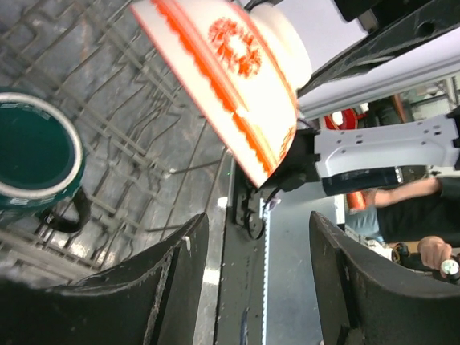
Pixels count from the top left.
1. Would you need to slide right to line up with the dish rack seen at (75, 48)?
no
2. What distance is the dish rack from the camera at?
34.3 cm
